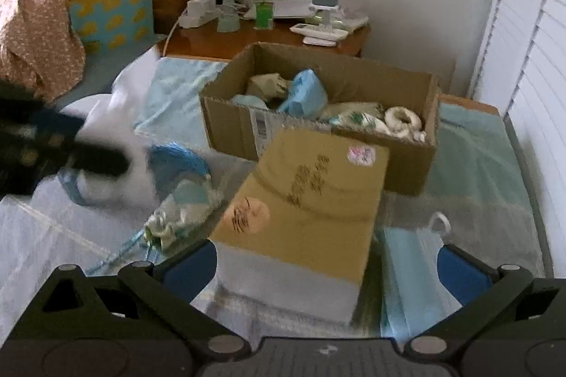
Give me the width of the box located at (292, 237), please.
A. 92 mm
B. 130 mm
A
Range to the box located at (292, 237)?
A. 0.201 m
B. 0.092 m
A
